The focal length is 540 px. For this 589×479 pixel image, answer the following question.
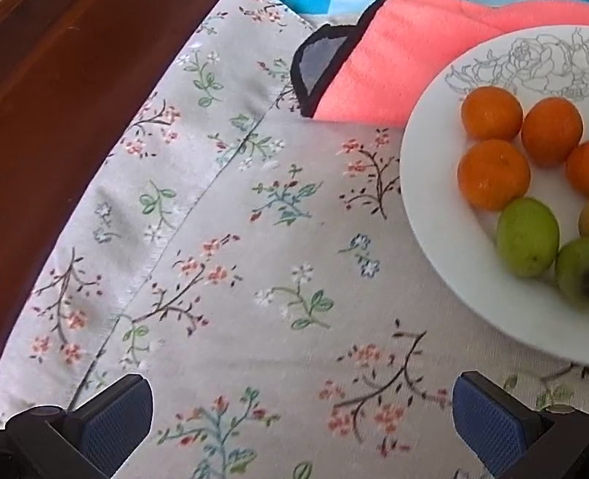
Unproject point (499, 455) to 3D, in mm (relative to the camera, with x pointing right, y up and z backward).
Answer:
(45, -47, -106)

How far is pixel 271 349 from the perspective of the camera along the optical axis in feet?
0.80

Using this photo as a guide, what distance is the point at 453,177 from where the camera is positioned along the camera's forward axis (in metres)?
0.25

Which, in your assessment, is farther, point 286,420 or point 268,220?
point 268,220

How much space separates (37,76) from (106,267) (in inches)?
4.42

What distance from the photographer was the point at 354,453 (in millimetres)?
206

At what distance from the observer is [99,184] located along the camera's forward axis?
0.971 ft

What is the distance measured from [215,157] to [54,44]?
0.391ft

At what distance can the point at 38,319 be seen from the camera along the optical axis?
0.848 ft

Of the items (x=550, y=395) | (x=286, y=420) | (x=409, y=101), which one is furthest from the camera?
(x=409, y=101)

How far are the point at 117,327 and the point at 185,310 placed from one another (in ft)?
0.14

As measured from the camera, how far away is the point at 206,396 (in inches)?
9.45

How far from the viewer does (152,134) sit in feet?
1.03

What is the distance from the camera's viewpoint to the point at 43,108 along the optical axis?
0.885ft

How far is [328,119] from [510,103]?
0.336 feet

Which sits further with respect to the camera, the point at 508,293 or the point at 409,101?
the point at 409,101

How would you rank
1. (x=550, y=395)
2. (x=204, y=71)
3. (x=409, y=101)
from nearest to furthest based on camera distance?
(x=550, y=395) → (x=409, y=101) → (x=204, y=71)

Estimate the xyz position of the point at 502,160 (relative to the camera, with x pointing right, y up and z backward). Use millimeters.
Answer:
(90, 35, -224)

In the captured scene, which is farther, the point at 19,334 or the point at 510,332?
the point at 19,334

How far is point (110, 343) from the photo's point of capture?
0.909ft

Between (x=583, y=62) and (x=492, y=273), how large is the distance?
0.15 meters

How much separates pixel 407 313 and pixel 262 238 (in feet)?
0.29

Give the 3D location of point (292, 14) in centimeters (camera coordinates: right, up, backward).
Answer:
(-0.2, 17.2, -39.3)
